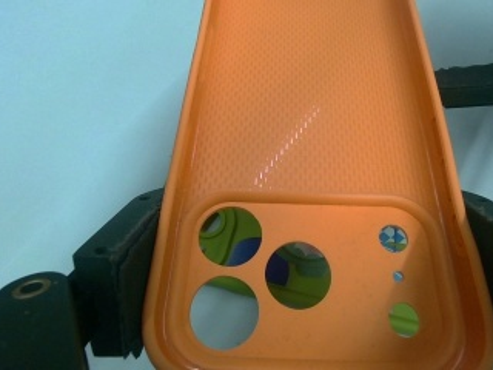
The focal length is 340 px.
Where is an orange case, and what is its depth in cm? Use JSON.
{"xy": [311, 142], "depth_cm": 9.1}
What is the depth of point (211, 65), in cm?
10.2
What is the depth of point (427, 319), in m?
0.072
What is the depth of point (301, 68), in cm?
10.3
